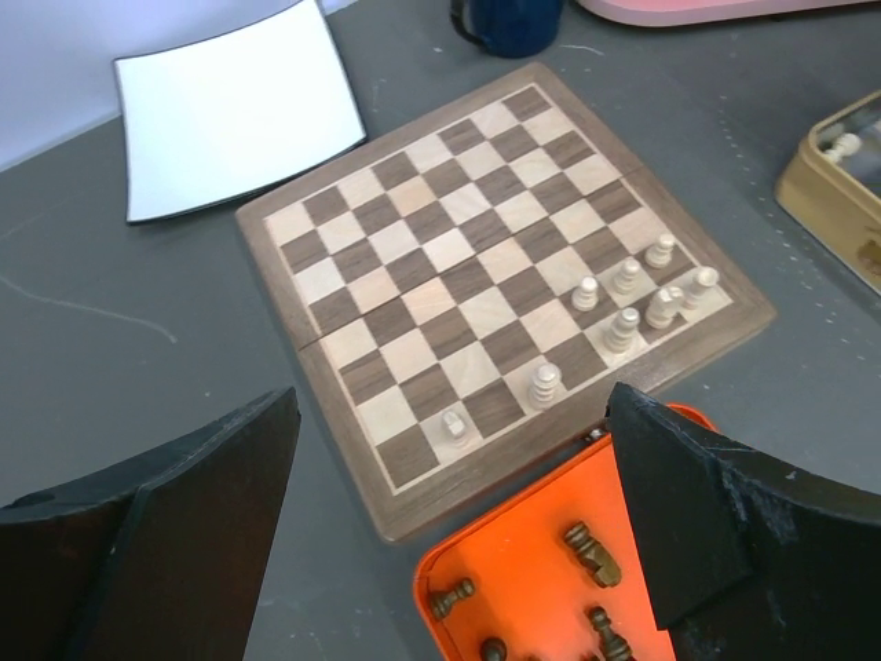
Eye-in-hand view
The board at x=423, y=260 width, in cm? 28.7 centimeters
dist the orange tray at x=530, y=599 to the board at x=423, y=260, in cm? 23.1 centimeters
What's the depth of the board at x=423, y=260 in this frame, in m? 0.390 meters
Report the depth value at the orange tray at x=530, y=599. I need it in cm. 31.3 centimeters
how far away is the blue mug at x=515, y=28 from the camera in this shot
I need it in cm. 46.7 centimeters
